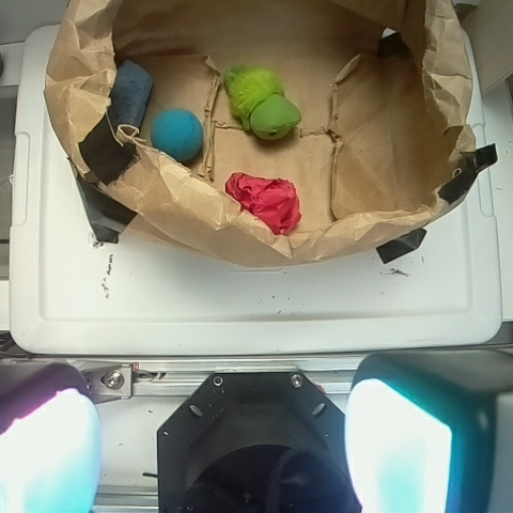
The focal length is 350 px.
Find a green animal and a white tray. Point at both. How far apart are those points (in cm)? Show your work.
Green animal: pixel (260, 104), depth ≈ 27.2 cm
White tray: pixel (129, 298), depth ≈ 28.7 cm
Offset across the image ≈ 18.5 cm
Depth offset = 28.7 − 27.2 = 1.5 cm
Distance = √(offset across the image² + depth offset²) = √(18.5² + 1.5²) = 18.6 cm
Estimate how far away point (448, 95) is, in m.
0.20
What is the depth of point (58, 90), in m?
0.20
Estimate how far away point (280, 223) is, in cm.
25.5
